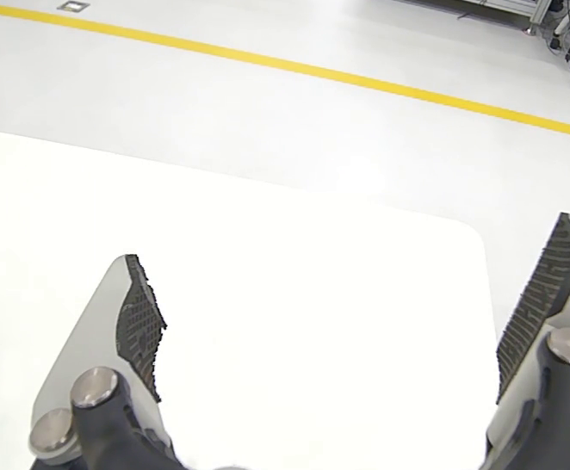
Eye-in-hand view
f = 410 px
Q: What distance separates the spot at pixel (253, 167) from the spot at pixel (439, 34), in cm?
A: 168
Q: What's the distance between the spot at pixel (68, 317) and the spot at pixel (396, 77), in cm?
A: 197
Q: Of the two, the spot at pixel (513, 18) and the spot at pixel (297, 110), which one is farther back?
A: spot at pixel (513, 18)
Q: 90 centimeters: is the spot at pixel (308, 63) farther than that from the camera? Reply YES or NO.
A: YES
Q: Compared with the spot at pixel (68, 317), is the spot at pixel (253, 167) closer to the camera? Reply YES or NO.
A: NO
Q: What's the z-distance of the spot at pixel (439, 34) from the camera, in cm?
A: 240
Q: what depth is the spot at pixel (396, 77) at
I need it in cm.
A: 200
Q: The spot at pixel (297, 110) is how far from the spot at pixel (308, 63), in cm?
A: 42
